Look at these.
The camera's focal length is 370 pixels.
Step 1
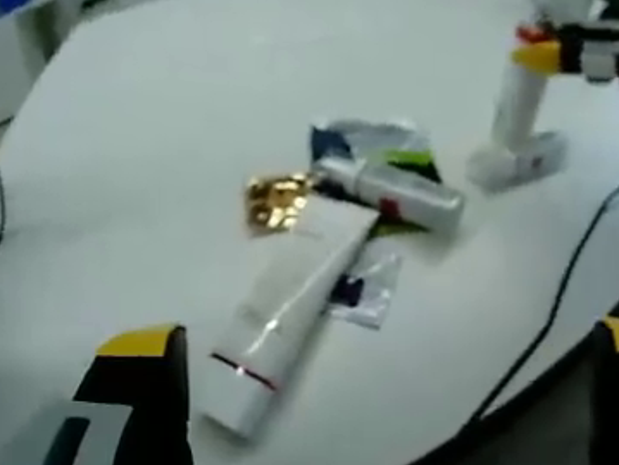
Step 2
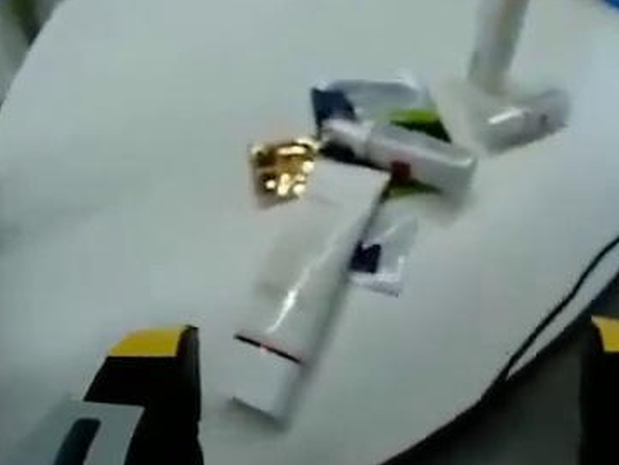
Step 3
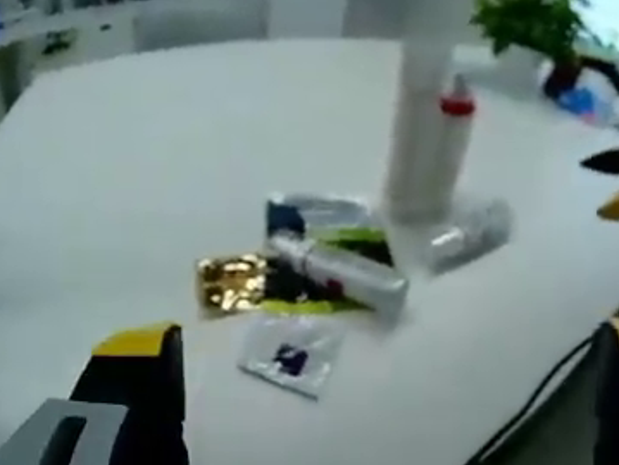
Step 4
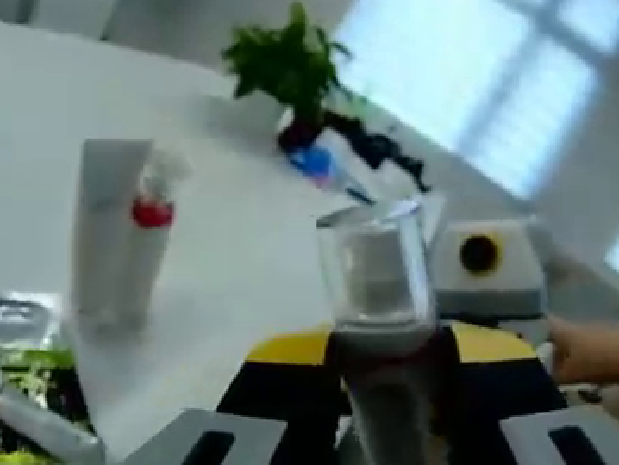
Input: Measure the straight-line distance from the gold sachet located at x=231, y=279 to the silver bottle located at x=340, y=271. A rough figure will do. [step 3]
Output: 10 cm
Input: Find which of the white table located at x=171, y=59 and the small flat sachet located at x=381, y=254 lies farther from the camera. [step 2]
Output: The white table
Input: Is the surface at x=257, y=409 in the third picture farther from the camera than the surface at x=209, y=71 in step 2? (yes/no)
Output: No
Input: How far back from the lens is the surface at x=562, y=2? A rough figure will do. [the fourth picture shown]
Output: 153 cm
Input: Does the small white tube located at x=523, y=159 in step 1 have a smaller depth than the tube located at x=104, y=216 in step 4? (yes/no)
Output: No
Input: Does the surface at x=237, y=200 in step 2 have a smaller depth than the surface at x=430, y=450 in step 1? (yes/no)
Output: No
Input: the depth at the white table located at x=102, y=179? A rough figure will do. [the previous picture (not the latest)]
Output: 42 cm
